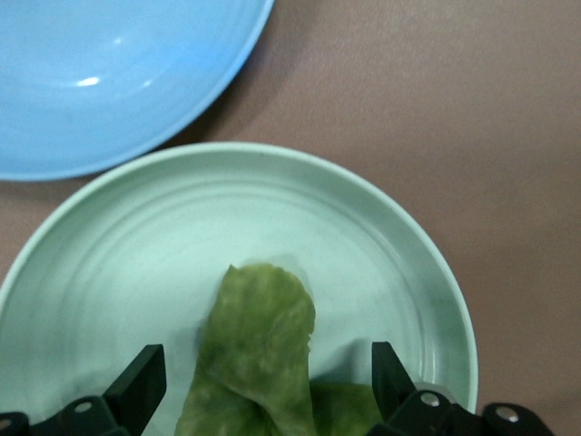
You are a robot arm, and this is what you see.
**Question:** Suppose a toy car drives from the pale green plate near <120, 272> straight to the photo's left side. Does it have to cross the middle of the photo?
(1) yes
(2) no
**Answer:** 2

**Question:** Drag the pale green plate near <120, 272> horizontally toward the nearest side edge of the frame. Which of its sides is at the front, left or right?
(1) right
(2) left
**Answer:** 2

